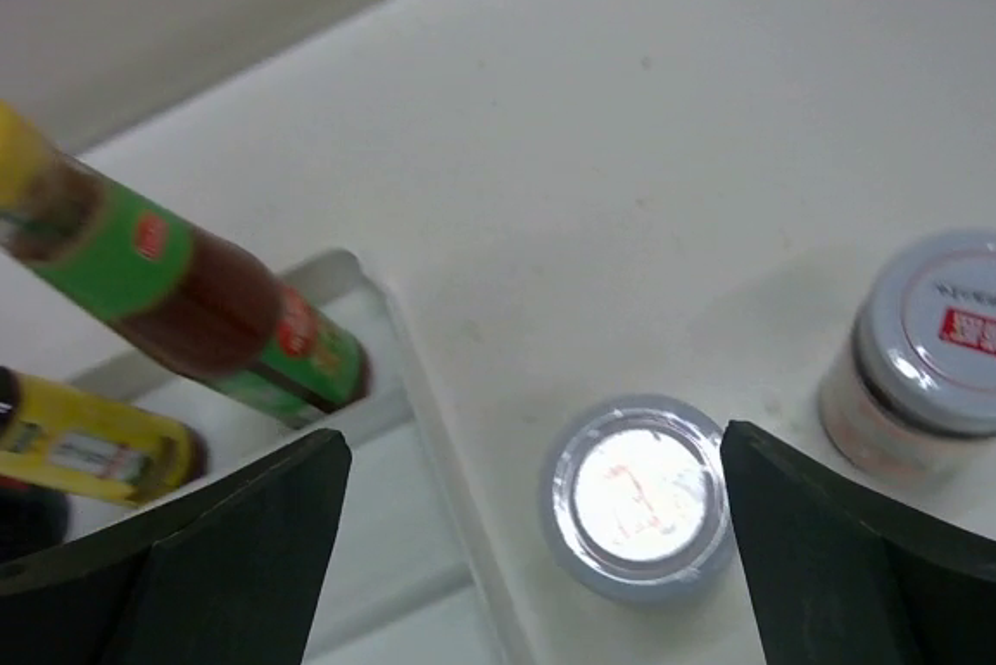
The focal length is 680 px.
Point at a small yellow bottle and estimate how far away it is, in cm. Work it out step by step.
Position in the image: (71, 441)
Edges: (81, 494), (108, 401)
Size in the image = √((108 - 81)² + (494 - 401)²) = 97 px
Physical size ≈ 4.0 cm
Distance from the camera = focal length · physical size / size in the image = 680 · 4.0 / 97 = 28.0 cm
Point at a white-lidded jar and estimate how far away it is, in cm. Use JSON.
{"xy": [976, 334], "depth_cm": 19.4}
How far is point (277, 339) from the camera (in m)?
0.257
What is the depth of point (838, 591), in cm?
8.8
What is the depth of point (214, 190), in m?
0.403
